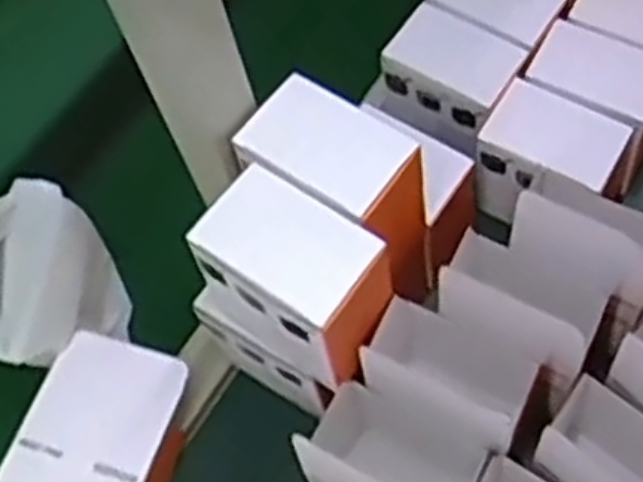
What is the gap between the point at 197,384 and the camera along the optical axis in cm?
75.1

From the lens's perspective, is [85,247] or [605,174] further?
[85,247]

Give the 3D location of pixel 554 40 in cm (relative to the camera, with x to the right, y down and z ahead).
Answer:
(17.8, -15.3, 73.8)

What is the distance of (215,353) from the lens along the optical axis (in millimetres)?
750

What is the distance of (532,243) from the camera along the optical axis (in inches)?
25.67

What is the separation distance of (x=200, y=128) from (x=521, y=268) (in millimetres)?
240

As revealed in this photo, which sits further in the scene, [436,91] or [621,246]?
[436,91]

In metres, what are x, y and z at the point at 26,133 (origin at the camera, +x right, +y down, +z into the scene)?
(-0.313, -0.118, 1.088)

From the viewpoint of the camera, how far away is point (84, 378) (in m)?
0.719

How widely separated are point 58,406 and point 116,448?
0.174 ft

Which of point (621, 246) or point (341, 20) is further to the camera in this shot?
point (341, 20)

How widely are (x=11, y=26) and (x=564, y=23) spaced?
585 millimetres

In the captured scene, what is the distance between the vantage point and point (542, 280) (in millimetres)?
677

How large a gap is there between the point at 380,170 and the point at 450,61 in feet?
0.502

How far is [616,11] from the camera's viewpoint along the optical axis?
0.746 m

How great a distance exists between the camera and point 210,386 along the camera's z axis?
752 mm

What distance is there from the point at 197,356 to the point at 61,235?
13.1 cm

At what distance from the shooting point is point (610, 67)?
0.723 meters

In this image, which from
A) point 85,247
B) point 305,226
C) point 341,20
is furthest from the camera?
point 341,20

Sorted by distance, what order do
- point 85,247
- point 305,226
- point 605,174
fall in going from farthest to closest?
1. point 85,247
2. point 605,174
3. point 305,226

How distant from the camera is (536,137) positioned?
698mm

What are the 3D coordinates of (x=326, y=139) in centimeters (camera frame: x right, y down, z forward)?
(0.4, -6.6, 63.3)

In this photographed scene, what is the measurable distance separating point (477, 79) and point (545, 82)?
0.051 metres
